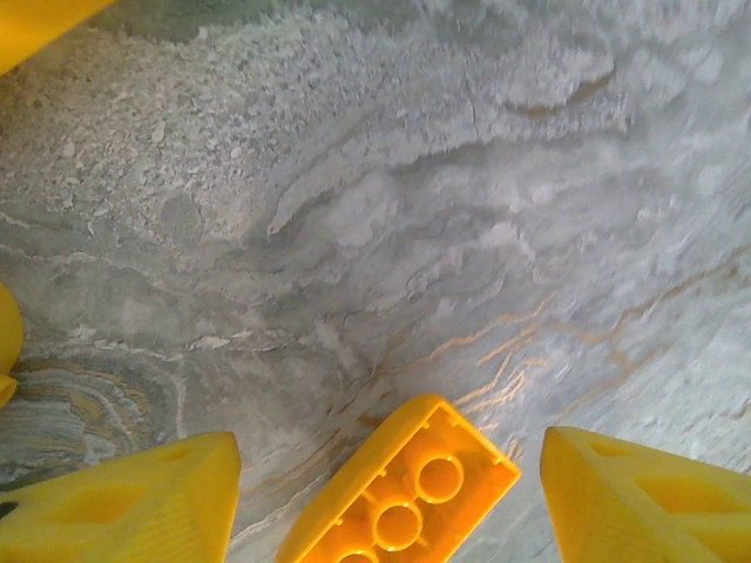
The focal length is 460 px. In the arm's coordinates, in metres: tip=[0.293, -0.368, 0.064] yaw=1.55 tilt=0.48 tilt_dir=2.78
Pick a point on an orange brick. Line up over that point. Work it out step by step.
Orange brick: pixel (405, 499)
Spot straight below the gripper: (361, 401)
Error right in the image: about 0.009 m
Error up in the image: about -0.021 m
Image right, in the arm's axes = (cos(yaw), sin(yaw)) = (cos(1.55), sin(1.55)) = (0.021, 1.000)
Image up, in the arm's axes = (-sin(yaw), cos(yaw)) = (-1.000, 0.021)
Move = error right * image right + error up * image up = 0.009 * (0.021, 1.000) + (-0.021) * (-1.000, 0.021) = (0.021, 0.009) m
Target = tip + move = (0.293, -0.368) + (0.021, 0.009) = (0.314, -0.359) m
Distance to move = sqrt(0.021^2 + 0.009^2) = 0.023 m
Lined up already (within 0.02 m)? 0.023 >= 0.02, so no
